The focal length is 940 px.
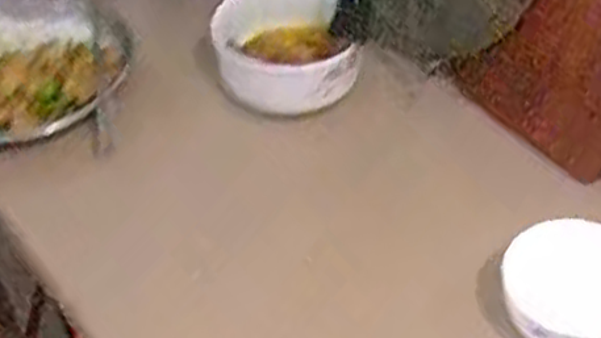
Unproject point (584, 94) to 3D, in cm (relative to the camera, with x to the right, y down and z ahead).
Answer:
(24.2, -6.4, 79.0)

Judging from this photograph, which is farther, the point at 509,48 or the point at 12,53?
the point at 12,53

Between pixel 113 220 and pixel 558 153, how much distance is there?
1.535ft

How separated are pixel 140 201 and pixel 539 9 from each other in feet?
1.399

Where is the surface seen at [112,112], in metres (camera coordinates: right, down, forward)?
(-0.177, -0.053, 0.889)

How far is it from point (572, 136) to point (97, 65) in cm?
44.0

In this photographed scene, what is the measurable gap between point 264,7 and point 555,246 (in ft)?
1.245

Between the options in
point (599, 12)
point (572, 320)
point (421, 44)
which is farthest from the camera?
point (421, 44)

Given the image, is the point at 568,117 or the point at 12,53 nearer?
the point at 568,117

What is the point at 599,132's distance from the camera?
31.10 inches

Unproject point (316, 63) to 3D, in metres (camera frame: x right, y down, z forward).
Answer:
(0.015, -0.098, 0.872)

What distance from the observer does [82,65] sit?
0.879 m

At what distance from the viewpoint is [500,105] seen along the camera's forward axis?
0.832m

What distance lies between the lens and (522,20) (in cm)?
81.1

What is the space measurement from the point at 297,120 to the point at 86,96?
0.659ft

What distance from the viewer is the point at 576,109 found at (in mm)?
794

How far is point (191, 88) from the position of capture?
35.94 inches

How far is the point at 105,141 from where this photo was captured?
0.888 metres

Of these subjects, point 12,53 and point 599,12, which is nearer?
point 599,12

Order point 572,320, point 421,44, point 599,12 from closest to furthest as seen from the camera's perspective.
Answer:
point 572,320 < point 599,12 < point 421,44

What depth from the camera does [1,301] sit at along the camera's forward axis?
1249 millimetres

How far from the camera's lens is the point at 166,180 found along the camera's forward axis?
0.922m

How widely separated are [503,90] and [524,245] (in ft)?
0.610
